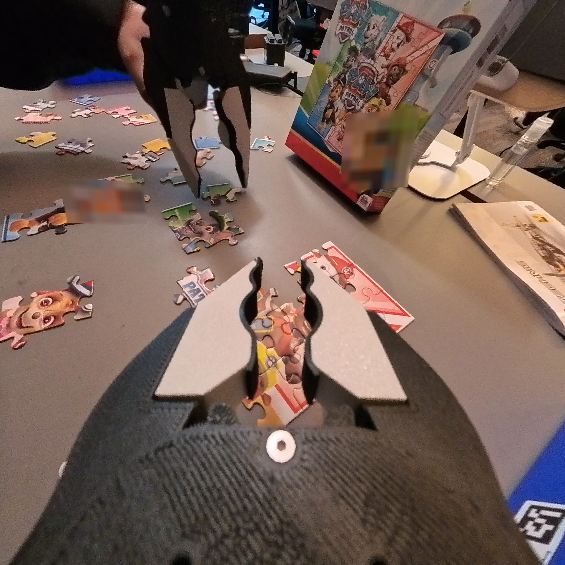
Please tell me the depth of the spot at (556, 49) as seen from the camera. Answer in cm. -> 19.8
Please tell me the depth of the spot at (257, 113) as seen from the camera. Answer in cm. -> 46.1
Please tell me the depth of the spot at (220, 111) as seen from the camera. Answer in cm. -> 25.9
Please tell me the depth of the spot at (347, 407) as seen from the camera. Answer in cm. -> 6.0
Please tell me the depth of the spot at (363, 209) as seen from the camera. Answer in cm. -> 28.8
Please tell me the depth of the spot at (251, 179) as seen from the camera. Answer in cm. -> 33.3
